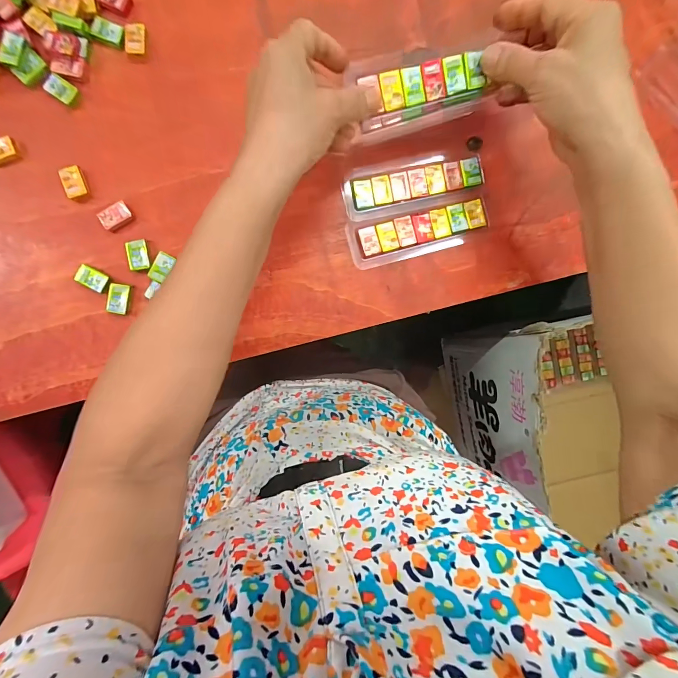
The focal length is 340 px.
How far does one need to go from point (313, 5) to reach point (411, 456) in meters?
0.412

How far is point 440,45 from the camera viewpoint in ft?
1.045

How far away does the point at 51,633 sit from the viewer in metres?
0.134

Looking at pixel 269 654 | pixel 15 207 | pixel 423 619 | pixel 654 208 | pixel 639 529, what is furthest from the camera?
pixel 15 207

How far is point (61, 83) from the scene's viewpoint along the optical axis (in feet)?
0.987

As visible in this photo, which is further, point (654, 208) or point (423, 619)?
point (654, 208)

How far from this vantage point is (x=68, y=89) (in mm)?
302

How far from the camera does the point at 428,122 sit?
28.8cm

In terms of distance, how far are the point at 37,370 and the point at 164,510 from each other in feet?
0.683

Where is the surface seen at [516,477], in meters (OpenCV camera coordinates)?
(0.233, 0.182, 0.446)

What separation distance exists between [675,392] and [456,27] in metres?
0.362

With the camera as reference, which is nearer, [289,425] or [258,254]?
[258,254]

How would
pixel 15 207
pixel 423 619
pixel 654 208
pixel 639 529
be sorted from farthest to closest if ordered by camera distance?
pixel 15 207 > pixel 654 208 > pixel 639 529 > pixel 423 619

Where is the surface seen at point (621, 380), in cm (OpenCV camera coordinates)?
(22.9, 3.4, 27.6)

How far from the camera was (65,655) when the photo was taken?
0.129 metres

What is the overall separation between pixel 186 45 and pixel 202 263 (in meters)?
0.250

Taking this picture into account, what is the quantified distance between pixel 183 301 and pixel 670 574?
0.297 m

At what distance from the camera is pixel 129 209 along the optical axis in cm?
30.6

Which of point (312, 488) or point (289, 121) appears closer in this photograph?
point (289, 121)

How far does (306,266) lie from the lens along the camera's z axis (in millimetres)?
319

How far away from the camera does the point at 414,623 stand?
16.5 centimetres

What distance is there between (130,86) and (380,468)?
39.4cm

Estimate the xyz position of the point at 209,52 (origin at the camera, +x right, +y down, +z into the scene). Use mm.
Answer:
(-120, -265, 315)
